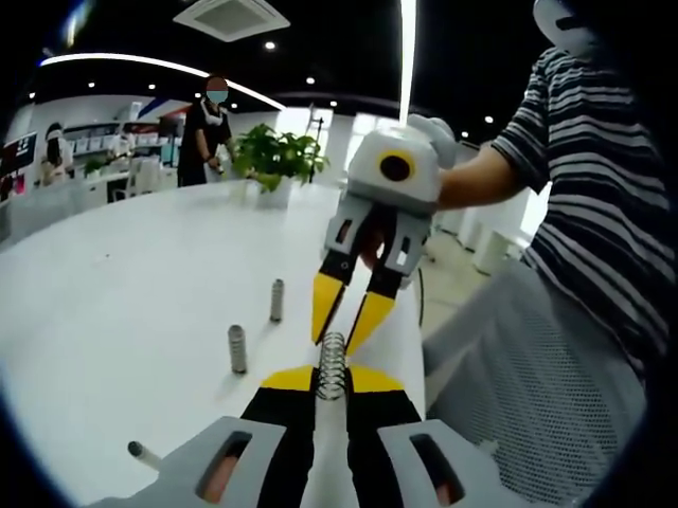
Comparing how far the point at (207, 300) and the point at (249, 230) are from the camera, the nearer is the point at (207, 300).
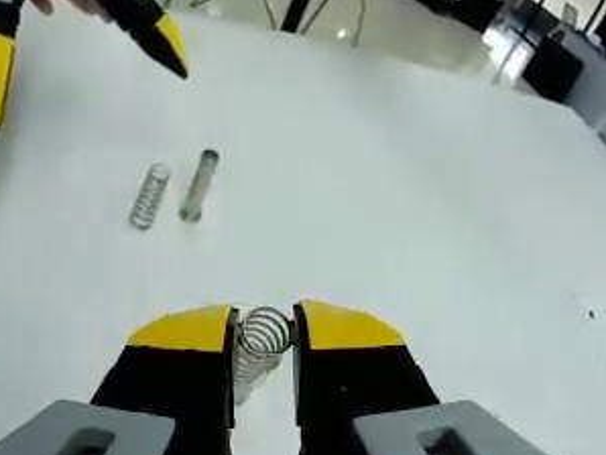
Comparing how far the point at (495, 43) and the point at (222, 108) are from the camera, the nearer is the point at (222, 108).
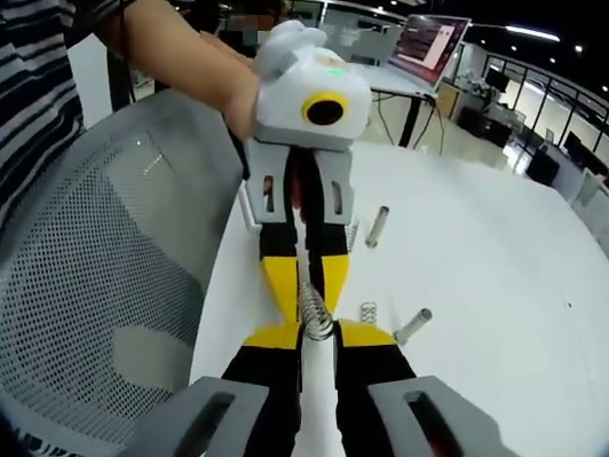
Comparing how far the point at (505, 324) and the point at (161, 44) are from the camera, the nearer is the point at (161, 44).
